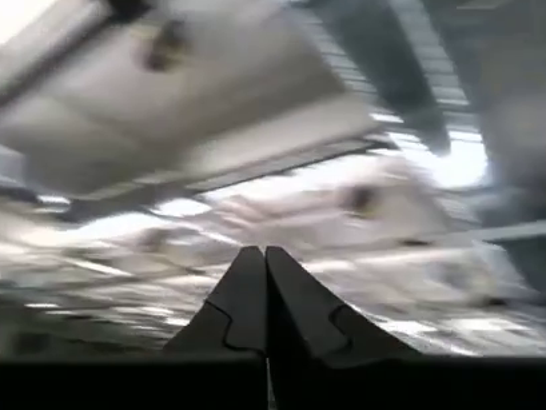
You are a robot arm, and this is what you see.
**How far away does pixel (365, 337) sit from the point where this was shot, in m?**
0.065 metres.

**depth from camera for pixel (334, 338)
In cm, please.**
6.5 centimetres.

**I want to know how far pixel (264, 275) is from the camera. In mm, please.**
88 millimetres.

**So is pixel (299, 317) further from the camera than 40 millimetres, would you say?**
Yes.

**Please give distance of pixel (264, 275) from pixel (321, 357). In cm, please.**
2.8 centimetres.

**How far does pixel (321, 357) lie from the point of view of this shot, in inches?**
2.4 inches.

